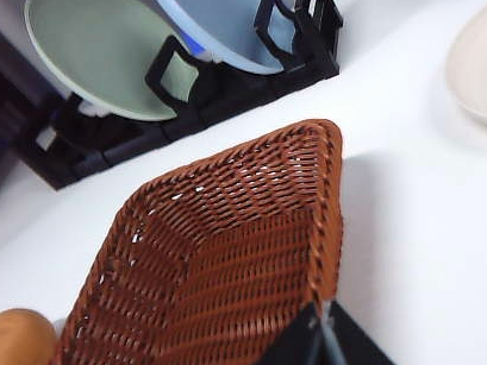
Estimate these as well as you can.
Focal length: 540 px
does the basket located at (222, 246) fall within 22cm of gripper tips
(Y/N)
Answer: N.
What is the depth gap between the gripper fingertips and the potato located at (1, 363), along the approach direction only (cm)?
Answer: The potato located at (1, 363) is 20.6cm ahead.
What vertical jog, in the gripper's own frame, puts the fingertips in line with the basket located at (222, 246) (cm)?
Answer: It's 11.1cm down.
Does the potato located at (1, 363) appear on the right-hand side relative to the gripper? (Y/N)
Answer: N.
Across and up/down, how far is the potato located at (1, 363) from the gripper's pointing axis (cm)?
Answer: Go 22.9cm left and 16.8cm down.
